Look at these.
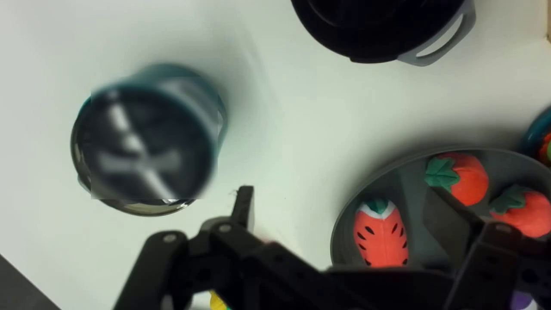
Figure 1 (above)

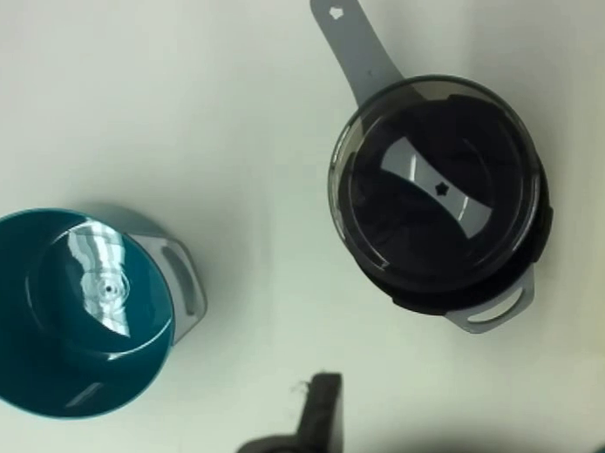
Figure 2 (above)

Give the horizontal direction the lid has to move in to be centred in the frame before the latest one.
right
